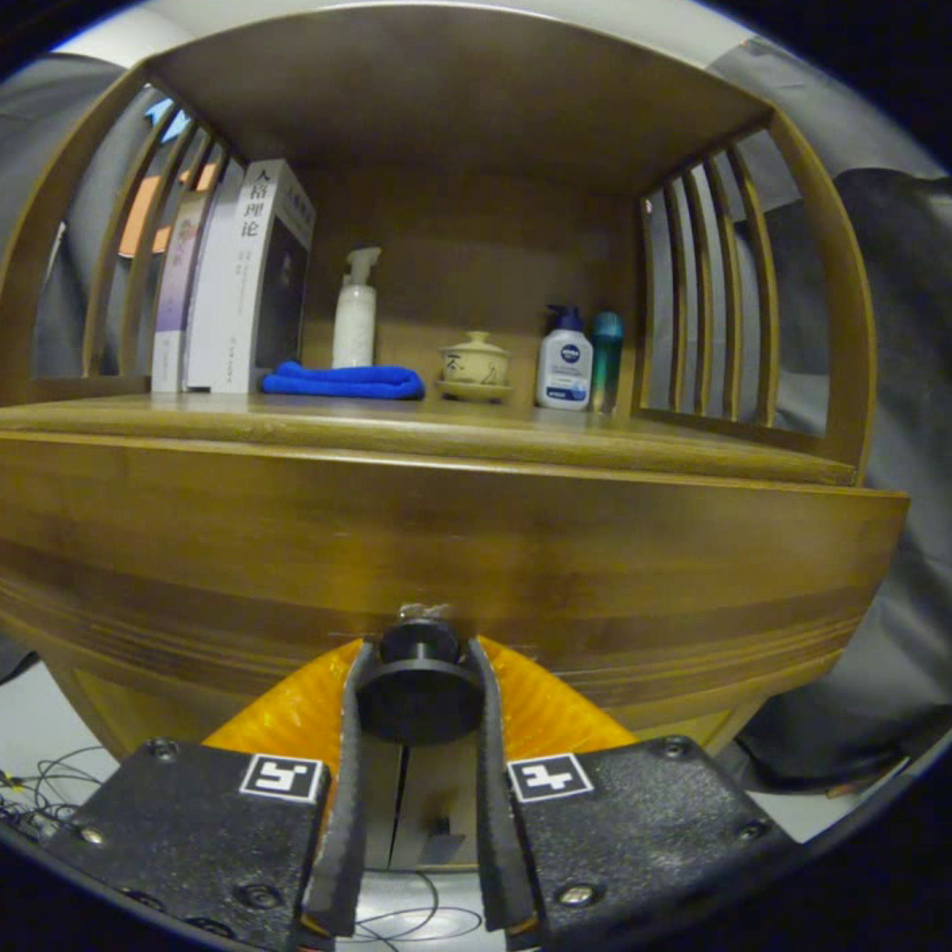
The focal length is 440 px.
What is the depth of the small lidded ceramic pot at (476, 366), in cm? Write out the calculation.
Physical size ≈ 7.1 cm
Edge pixels: (441, 364), (508, 369)
Size in pixels = √((508 − 441)² + (369 − 364)²) = 67 px
Distance = focal length × physical size / size in pixels = 440 × 7.1 / 67 = 46.6 cm
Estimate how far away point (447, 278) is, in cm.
49.1
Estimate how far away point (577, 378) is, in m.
0.485
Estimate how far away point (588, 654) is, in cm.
18.0
